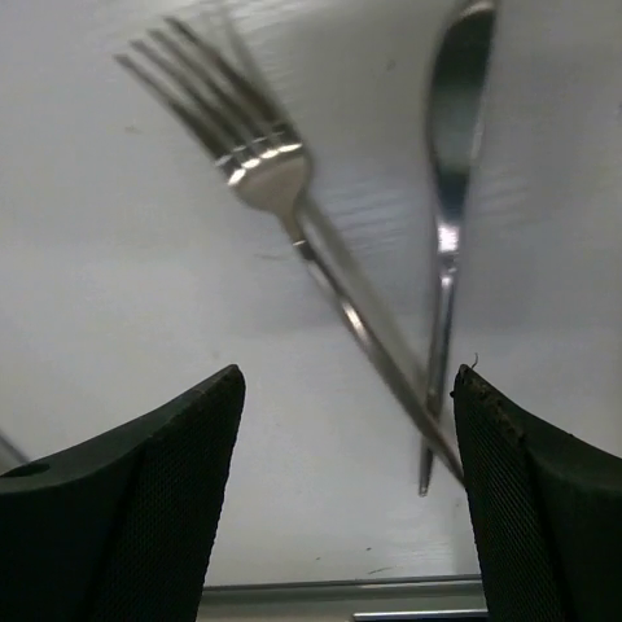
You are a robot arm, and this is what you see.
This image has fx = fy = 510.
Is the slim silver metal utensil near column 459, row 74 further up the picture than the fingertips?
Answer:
yes
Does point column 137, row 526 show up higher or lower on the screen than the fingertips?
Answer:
lower
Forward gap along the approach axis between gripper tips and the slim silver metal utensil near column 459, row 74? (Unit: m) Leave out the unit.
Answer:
0.055
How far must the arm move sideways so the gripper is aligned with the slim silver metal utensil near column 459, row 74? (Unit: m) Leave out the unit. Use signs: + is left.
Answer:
-0.031
